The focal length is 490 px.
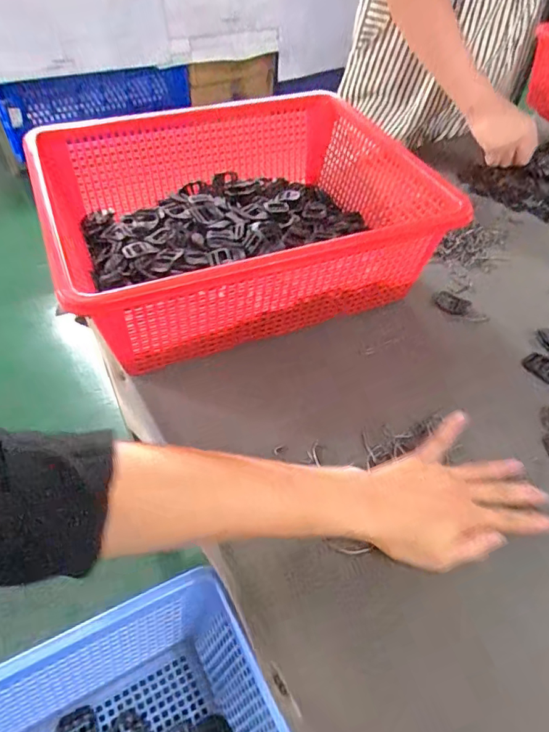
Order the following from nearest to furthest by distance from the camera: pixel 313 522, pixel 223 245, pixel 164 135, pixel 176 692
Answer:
pixel 313 522 → pixel 176 692 → pixel 223 245 → pixel 164 135

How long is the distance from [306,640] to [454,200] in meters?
0.39

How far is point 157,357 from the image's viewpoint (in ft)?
1.51

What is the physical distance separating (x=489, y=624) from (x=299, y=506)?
15.9cm

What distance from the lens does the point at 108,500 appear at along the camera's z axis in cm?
29.2

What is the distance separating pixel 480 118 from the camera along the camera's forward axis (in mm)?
701

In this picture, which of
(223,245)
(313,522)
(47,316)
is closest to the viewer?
(313,522)

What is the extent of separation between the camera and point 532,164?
0.82 metres

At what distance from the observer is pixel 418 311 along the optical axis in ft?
1.79

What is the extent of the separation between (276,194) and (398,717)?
566mm

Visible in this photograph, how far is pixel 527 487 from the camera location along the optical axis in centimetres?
40.4

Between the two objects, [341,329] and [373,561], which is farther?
[341,329]

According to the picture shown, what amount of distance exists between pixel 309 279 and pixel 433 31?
55.9 centimetres

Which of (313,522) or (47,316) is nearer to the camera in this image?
(313,522)

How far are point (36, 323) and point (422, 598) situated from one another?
1.42 m

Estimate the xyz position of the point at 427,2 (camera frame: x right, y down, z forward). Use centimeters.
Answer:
(22.6, -53.4, 71.6)

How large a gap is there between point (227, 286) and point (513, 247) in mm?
458

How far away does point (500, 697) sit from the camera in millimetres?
323

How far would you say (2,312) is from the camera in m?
1.49

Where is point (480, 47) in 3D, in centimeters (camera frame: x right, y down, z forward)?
(32.1, -49.7, 76.0)

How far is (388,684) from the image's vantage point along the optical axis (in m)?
0.34

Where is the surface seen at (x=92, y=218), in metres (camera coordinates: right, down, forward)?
(-0.225, -0.182, 0.600)
